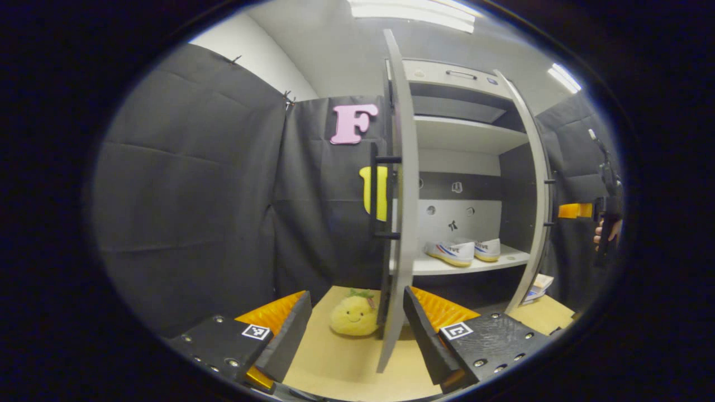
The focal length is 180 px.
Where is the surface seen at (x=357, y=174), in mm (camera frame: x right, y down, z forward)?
(-2, -188, 1042)

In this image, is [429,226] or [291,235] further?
[291,235]

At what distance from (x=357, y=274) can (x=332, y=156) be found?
0.856 m

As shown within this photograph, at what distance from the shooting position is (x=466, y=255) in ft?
1.200

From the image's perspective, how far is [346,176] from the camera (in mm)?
1051

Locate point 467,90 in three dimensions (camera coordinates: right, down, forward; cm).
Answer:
(35.5, -41.0, 38.0)

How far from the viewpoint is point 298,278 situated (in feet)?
3.327

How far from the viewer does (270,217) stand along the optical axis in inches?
40.37

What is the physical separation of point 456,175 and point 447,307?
2.159 ft

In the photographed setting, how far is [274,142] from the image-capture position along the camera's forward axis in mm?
1075

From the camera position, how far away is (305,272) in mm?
1017

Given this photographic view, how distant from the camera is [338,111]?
3.690ft

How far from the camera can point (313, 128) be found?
3.684ft

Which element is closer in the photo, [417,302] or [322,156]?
[417,302]

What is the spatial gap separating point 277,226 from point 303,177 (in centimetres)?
39.7

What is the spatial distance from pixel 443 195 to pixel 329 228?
68.0 cm

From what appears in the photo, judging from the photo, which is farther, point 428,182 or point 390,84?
point 428,182

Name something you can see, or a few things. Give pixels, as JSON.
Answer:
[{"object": "shoe cabinet", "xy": [464, 134]}]
